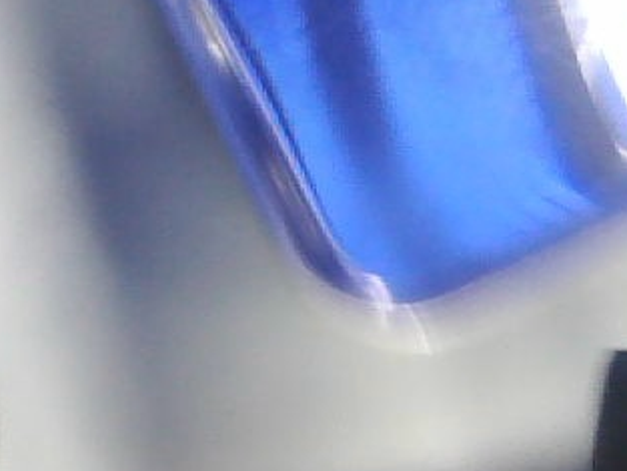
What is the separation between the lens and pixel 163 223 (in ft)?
0.784

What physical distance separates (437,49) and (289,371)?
91 mm

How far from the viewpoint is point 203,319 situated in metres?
0.241

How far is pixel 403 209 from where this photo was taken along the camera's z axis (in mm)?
253

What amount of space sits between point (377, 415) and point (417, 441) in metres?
0.012

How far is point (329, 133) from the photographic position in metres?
0.251

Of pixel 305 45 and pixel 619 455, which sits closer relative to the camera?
pixel 619 455

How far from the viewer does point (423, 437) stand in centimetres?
25.0

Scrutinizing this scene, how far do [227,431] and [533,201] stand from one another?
0.098 meters

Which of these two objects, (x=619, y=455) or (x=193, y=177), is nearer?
(x=619, y=455)

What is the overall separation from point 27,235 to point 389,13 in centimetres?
10.7

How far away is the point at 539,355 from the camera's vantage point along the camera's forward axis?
25.2cm

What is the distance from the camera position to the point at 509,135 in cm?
25.8

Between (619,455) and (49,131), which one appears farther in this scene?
(49,131)

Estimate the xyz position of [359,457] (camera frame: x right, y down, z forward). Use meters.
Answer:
(0.011, 0.055, 0.248)

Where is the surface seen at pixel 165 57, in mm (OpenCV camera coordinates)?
(-37, -44, 242)

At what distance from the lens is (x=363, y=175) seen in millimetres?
252

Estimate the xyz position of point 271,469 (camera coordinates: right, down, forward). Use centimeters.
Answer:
(-1.0, 5.7, 24.4)

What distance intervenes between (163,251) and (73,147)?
0.033 m

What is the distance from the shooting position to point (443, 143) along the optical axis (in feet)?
0.838

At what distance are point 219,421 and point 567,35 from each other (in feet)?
0.443
